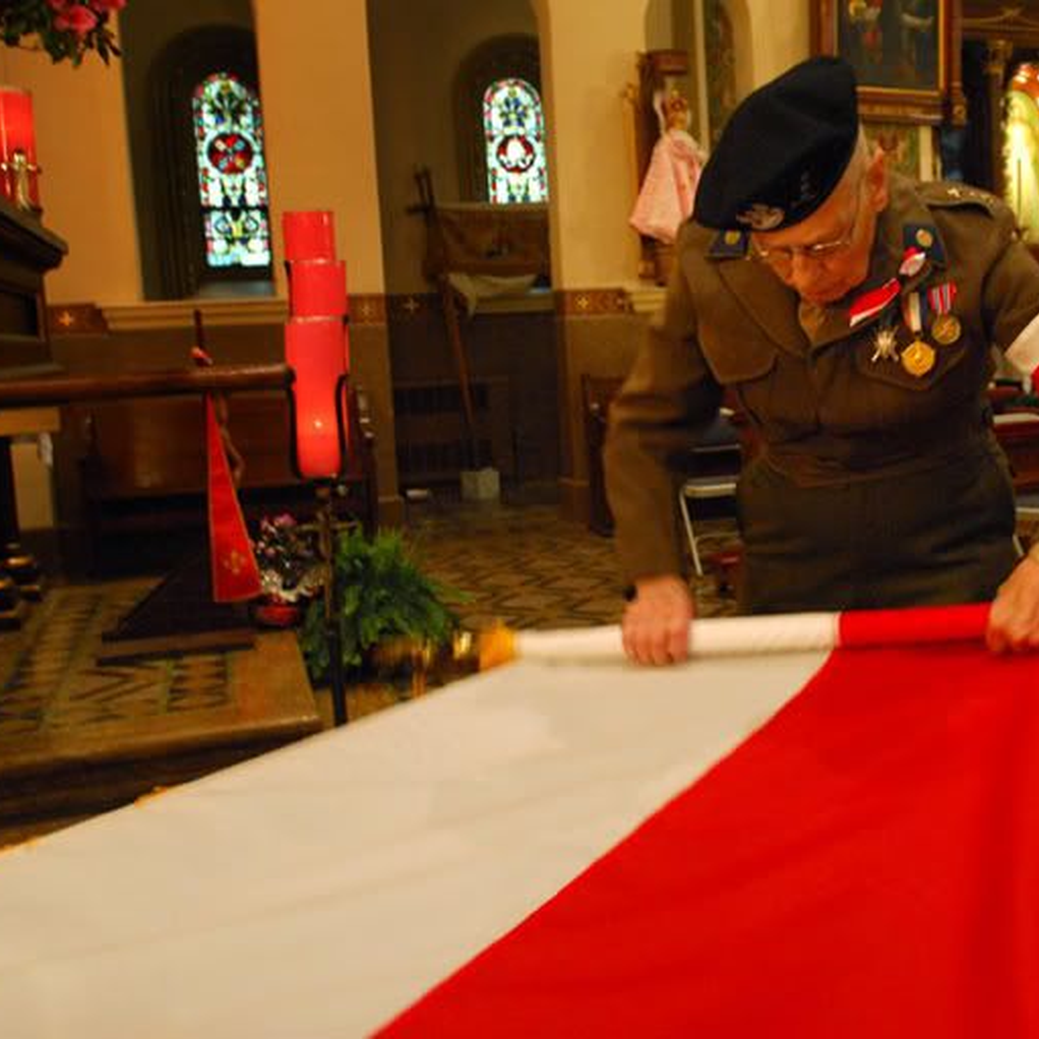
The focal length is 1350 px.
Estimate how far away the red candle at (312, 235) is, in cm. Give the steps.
Opposite edges: (282, 235), (335, 235)
Actual span ≈ 11.7 cm
Span in pixels = 335 - 282 = 53 px
Depth = focal length × actual span / span in pixels = 1350 × 11.7 / 53 = 298.0 cm
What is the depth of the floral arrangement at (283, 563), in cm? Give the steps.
Opposite edges: (286, 513), (286, 602)
Actual span ≈ 31.0 cm
Span in pixels = 602 - 513 = 89 px
Depth = focal length × actual span / span in pixels = 1350 × 31.0 / 89 = 470.2 cm
